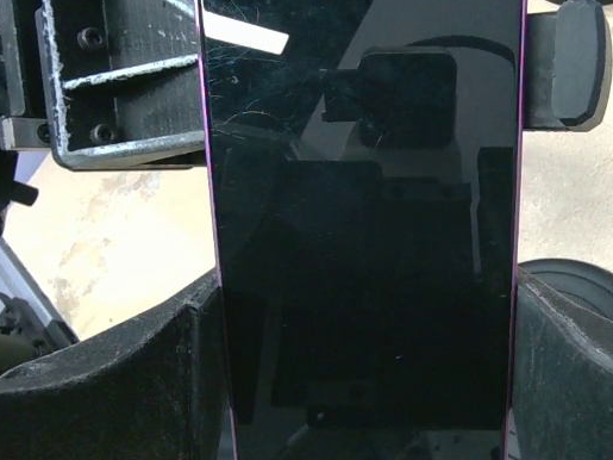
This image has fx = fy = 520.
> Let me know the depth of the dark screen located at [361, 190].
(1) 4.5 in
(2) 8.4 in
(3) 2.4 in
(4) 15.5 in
1
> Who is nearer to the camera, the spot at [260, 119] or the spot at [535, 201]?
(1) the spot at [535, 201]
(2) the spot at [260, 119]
2
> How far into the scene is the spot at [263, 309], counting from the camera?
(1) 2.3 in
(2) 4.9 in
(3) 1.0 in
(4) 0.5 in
2
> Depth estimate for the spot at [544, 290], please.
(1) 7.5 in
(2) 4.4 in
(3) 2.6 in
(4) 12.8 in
2
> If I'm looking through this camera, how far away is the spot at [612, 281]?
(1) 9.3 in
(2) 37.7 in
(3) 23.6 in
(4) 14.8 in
1
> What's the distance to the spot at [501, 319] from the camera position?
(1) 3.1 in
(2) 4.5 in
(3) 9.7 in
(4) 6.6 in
2
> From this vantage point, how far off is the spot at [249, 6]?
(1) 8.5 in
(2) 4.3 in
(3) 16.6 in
2
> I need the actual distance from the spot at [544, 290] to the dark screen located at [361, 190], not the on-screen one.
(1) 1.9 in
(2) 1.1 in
1
